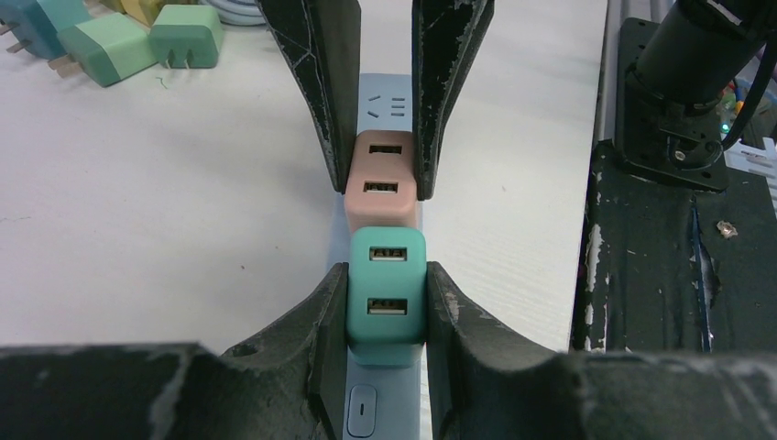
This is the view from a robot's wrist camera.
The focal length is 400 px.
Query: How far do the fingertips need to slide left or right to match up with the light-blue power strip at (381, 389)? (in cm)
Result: Left by 0.3 cm
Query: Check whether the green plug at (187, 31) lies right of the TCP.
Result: No
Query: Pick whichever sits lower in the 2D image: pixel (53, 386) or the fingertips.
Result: Pixel (53, 386)
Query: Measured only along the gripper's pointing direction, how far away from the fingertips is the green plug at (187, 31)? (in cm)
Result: 20.1 cm
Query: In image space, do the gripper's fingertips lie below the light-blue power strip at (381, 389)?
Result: No
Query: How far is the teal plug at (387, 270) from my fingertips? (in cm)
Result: 2.2 cm
